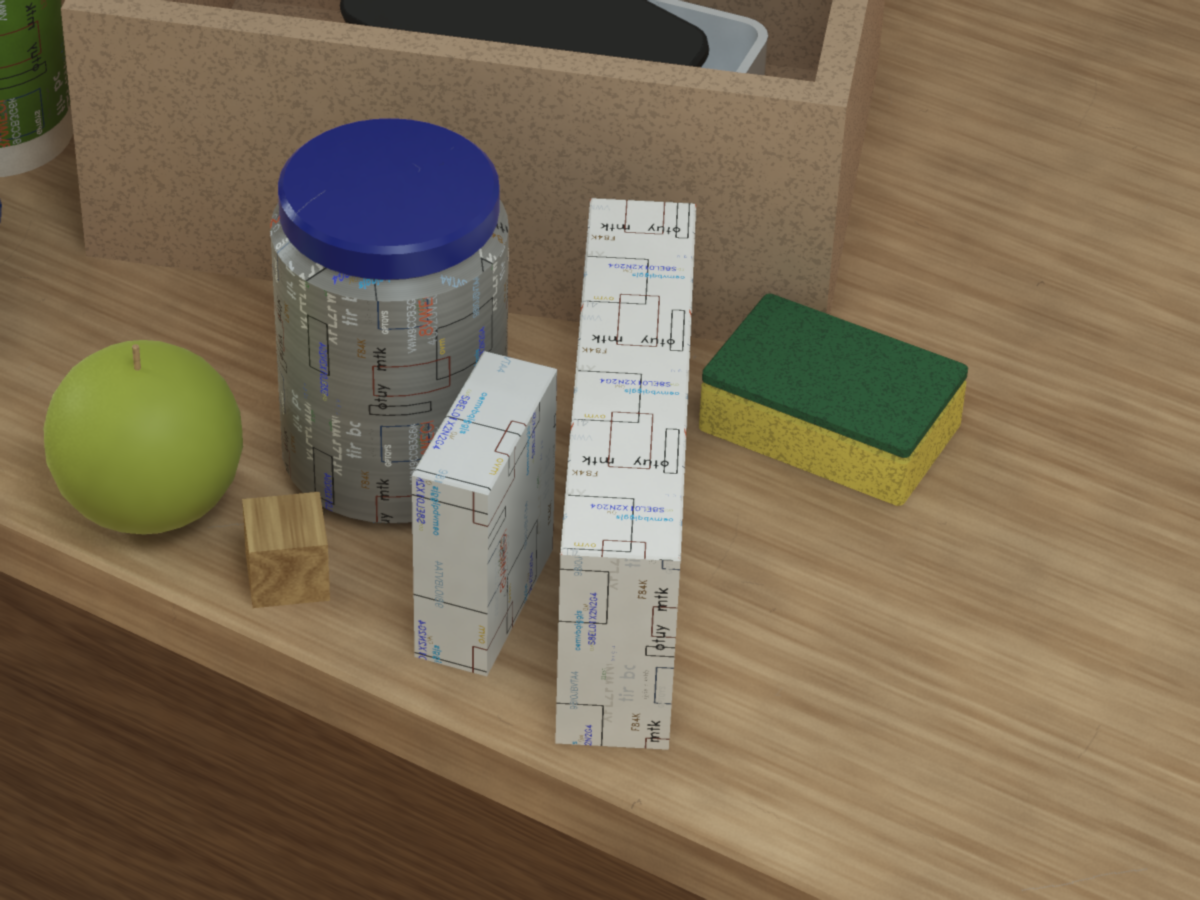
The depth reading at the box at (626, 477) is 42.2 inches.
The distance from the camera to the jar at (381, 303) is 43.6 inches.
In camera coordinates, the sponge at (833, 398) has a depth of 47.2 inches.
